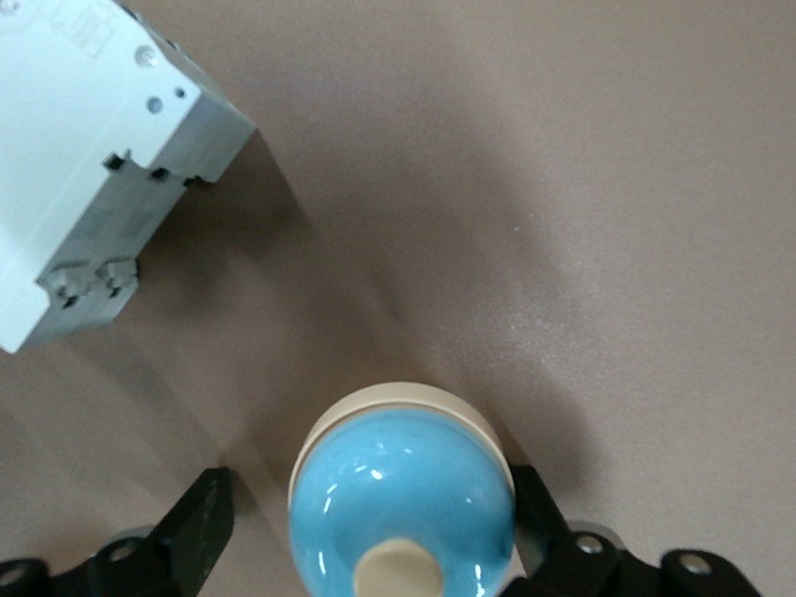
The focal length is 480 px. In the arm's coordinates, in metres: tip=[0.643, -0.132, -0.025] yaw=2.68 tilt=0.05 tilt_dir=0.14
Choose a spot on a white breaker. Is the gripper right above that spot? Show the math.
White breaker: pixel (87, 161)
Spot straight below the gripper: (369, 475)
Error right in the image ≈ -0.051 m
Error up in the image ≈ 0.098 m
Image right, in the arm's axes = (cos(yaw), sin(yaw)) = (cos(2.68), sin(2.68)) = (-0.895, 0.445)
Image up, in the arm's axes = (-sin(yaw), cos(yaw)) = (-0.445, -0.895)
Move = error right × image right + error up × image up = -0.051 × (-0.895, 0.445) + 0.098 × (-0.445, -0.895) = (0.002, -0.110) m
Goal = tip + move = (0.643, -0.132) + (0.002, -0.110) = (0.645, -0.242) m
Length of the move = √(0.002² + (-0.110)²) = 0.110 m
Lined up (within 0.02 m)? 0.110 ≥ 0.02, so no
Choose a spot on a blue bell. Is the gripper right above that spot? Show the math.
Blue bell: pixel (404, 490)
Spot straight below the gripper: (369, 475)
Error right in the image ≈ 0.013 m
Error up in the image ≈ 0.025 m (measured parallel to the ground, though from here the point appears below the landing spot)
Image right, in the arm's axes = (cos(yaw), sin(yaw)) = (cos(2.68), sin(2.68)) = (-0.895, 0.445)
Image up, in the arm's axes = (-sin(yaw), cos(yaw)) = (-0.445, -0.895)
Move = error right × image right + error up × image up = 0.013 × (-0.895, 0.445) + 0.025 × (-0.445, -0.895) = (-0.023, -0.017) m
Goal = tip + move = (0.643, -0.132) + (-0.023, -0.017) = (0.620, -0.149) m
Length of the move = √((-0.023)² + (-0.017)²) = 0.029 m
Lined up (within 0.02 m)? 0.029 ≥ 0.02, so no
